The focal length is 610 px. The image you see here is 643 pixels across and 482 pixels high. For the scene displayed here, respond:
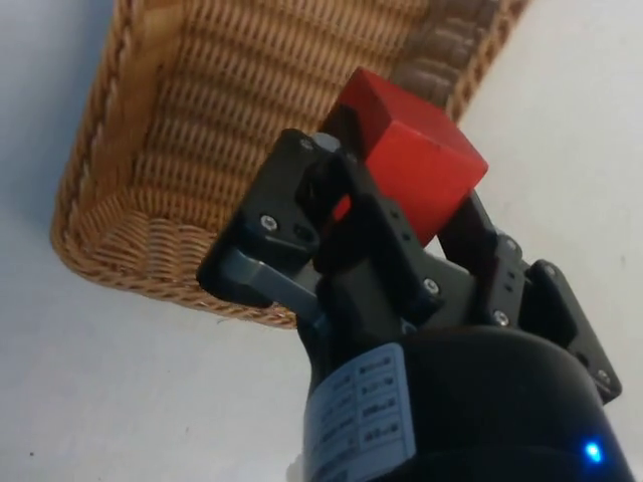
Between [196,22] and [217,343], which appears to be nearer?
[196,22]

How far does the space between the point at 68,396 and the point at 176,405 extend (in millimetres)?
85

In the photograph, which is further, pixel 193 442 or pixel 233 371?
pixel 193 442

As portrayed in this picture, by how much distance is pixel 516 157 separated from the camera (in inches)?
17.52

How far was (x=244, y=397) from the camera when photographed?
532mm

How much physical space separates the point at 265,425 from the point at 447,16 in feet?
1.24

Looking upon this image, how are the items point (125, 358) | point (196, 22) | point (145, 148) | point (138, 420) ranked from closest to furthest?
point (196, 22)
point (145, 148)
point (125, 358)
point (138, 420)

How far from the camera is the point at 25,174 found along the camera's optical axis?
38.6 cm

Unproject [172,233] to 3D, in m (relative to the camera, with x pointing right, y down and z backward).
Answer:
(-0.100, -0.012, -0.403)

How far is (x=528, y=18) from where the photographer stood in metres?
0.39

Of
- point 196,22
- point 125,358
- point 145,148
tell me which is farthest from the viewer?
point 125,358

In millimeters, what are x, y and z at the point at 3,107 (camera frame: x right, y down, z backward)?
(-188, -84, -361)

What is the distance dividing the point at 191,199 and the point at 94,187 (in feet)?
0.22

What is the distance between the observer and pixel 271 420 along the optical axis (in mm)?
554

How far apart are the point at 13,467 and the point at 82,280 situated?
0.21 meters

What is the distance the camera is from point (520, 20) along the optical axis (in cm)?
38.9

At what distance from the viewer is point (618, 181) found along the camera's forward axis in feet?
1.55

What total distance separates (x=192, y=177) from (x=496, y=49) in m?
0.20

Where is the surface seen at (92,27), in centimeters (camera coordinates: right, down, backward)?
(-12.9, -12.6, -34.6)

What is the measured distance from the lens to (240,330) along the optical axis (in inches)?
19.27

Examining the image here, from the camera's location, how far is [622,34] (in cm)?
40.5

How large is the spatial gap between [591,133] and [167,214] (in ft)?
1.00
